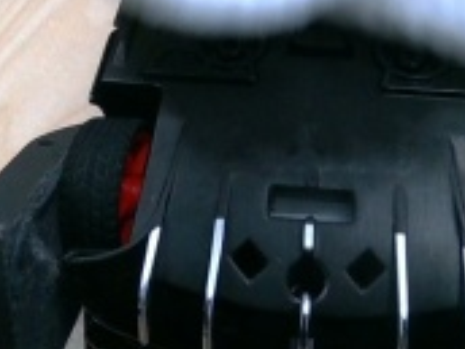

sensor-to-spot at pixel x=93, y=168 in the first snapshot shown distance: 3.1 inches.
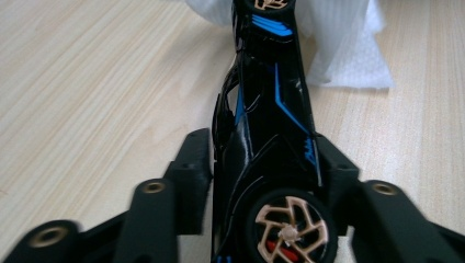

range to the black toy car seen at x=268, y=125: 3.1 inches.
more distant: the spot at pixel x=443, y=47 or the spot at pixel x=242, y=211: The spot at pixel x=443, y=47.
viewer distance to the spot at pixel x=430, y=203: 4.5 inches.
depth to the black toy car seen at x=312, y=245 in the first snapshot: 2.7 inches.
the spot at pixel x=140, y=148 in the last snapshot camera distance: 5.8 inches.
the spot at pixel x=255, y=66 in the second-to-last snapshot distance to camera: 3.1 inches.
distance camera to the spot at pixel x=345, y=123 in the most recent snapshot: 5.5 inches.
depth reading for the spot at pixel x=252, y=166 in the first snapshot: 2.9 inches.
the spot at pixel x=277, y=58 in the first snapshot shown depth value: 3.1 inches.
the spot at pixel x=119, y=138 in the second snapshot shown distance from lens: 6.0 inches.
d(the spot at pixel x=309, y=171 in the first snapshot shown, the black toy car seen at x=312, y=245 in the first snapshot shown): 0.4 inches.
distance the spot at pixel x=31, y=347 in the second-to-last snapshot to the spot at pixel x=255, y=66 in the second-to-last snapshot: 1.8 inches.
